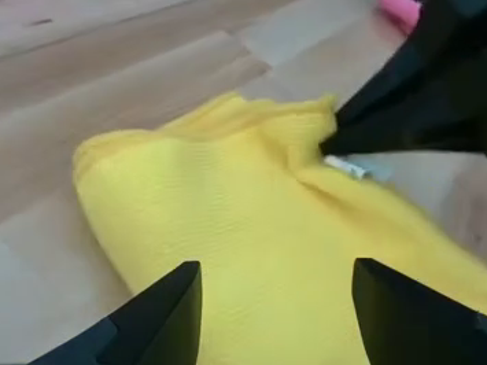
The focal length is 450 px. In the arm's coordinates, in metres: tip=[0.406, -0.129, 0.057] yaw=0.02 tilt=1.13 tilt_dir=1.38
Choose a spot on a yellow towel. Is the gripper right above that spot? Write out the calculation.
Yellow towel: at (210, 190)
Spot straight below the gripper: (207, 353)
Error right in the image ≈ -0.004 m
Error up in the image ≈ 0.067 m
Image right, in the arm's axes = (cos(yaw), sin(yaw)) = (cos(0.02), sin(0.02)) = (1.000, 0.020)
Image up, in the arm's axes = (-sin(yaw), cos(yaw)) = (-0.020, 1.000)
Move = error right × image right + error up × image up = -0.004 × (1.000, 0.020) + 0.067 × (-0.020, 1.000) = (-0.005, 0.067) m
Goal = tip + move = (0.406, -0.129) + (-0.005, 0.067) = (0.401, -0.062) m
Length of the move = √((-0.005)² + 0.067²) = 0.067 m
Lined up (within 0.02 m)? 0.067 ≥ 0.02, so no
